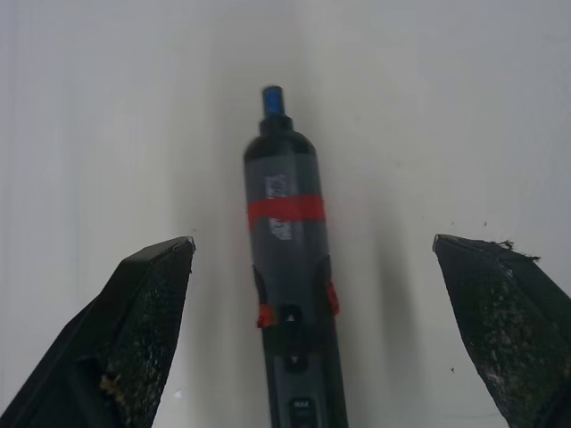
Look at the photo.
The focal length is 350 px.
**Which is farther away in this picture, the surface at 299,41 or the surface at 533,322?**
The surface at 299,41

**What's the range from the camera to the surface at 519,338? Answer in cm.**
6.7 centimetres

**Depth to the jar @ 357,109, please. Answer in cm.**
Not in frame

